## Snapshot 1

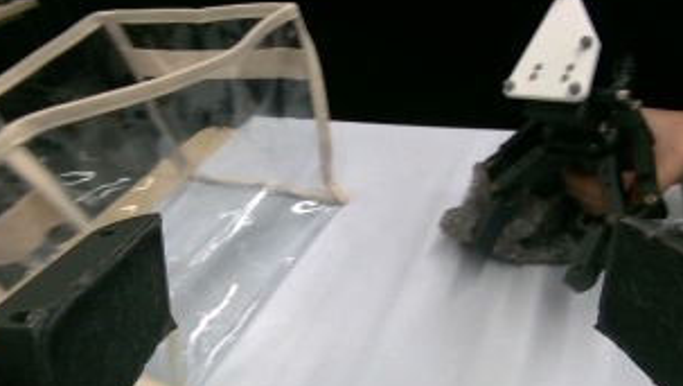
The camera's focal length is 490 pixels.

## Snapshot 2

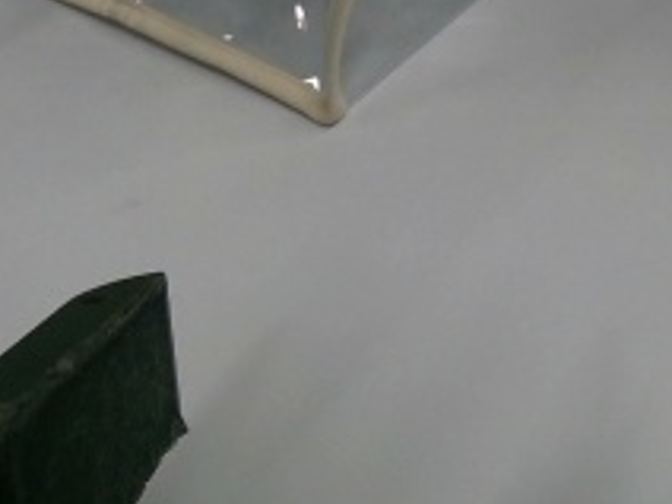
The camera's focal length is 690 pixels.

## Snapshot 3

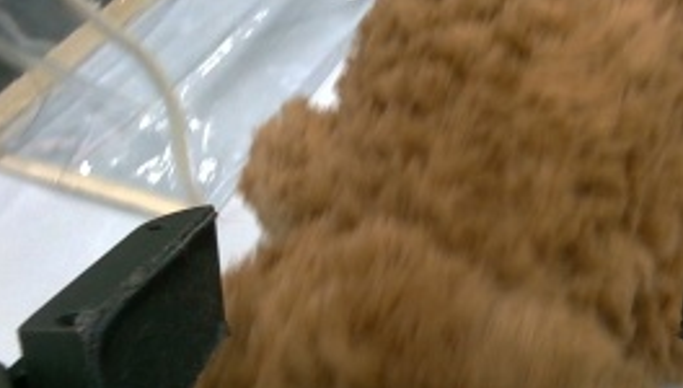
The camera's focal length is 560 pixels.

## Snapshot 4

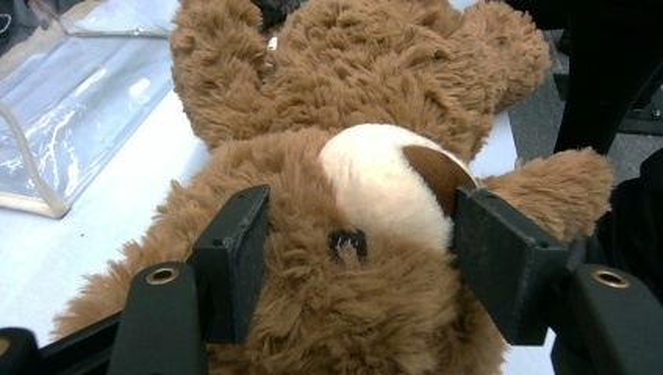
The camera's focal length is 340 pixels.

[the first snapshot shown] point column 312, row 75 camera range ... 40.1 cm
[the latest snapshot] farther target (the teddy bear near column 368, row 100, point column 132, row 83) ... point column 132, row 83
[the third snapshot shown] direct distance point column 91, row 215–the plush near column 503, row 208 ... 27.7 cm
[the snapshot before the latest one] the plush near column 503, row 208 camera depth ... 12.1 cm
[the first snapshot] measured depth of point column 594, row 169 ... 33.4 cm
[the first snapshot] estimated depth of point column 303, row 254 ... 44.0 cm
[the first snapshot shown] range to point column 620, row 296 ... 9.2 cm
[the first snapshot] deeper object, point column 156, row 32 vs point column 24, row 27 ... point column 24, row 27
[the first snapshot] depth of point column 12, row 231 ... 27.2 cm
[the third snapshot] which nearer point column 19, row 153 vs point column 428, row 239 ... point column 428, row 239
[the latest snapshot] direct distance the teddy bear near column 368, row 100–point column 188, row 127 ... 18.1 cm
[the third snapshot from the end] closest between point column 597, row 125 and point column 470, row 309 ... point column 470, row 309
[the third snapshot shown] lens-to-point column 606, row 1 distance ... 13.5 cm
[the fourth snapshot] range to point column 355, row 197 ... 10.1 cm
